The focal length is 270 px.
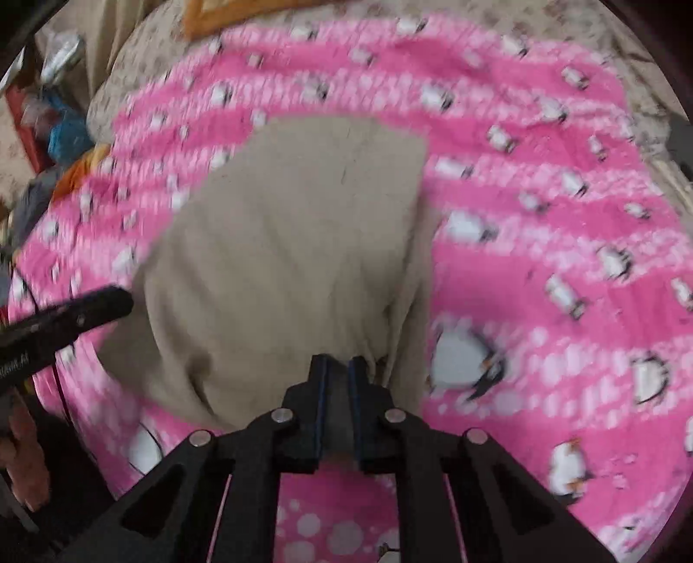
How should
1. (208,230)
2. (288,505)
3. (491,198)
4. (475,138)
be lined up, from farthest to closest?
(475,138) > (491,198) > (208,230) > (288,505)

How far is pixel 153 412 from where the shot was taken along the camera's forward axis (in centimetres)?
15.0

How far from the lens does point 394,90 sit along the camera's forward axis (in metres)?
0.29

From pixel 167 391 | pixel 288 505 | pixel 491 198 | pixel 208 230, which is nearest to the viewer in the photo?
pixel 288 505

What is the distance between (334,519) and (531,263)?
0.778 feet

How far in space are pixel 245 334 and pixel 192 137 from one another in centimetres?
47.0

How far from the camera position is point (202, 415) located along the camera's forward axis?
125 millimetres

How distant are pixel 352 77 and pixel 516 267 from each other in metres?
0.34

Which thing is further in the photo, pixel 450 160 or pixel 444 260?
pixel 450 160

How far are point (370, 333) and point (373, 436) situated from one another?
2.30 inches

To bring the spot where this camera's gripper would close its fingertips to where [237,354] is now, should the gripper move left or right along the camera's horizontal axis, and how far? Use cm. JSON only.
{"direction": "left", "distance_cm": 5.3}

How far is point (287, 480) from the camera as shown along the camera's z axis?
123mm

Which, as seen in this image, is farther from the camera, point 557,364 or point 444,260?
point 444,260

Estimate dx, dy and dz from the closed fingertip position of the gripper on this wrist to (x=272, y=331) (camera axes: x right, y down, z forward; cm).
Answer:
(-3.3, -1.8, 0.5)

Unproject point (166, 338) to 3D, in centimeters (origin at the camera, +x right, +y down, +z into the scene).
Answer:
(-10.5, 2.7, 13.9)

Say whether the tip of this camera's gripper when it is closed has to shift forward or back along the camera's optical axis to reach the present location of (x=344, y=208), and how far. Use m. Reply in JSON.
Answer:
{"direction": "forward", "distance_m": 0.025}

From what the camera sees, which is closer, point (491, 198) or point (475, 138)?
point (491, 198)

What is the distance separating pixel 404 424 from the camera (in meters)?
0.07

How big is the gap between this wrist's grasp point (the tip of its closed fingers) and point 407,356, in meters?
0.04

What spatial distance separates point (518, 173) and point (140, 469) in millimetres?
505

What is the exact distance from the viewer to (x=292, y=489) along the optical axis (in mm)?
120

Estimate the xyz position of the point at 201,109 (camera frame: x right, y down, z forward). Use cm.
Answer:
(-25.3, -35.3, 36.4)

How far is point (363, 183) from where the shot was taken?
16.3 centimetres

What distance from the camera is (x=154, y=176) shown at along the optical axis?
42.0 centimetres

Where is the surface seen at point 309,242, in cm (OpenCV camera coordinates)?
(-1.4, -3.0, 14.8)

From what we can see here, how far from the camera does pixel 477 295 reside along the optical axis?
0.559 ft

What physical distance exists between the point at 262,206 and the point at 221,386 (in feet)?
0.39
